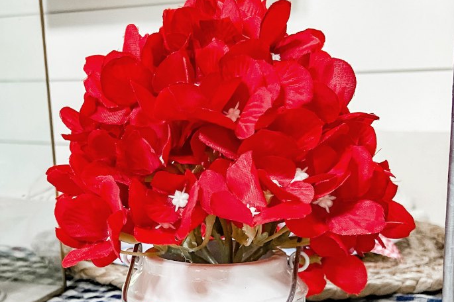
Distance from the round rattan charger at (379,268) to the red hydrangea bouquet at (225,146)? No need to be exact.
Answer: 336 millimetres
Could you estimate how far the round rattan charger is from the camera? No need to be exact.
Answer: 725 millimetres
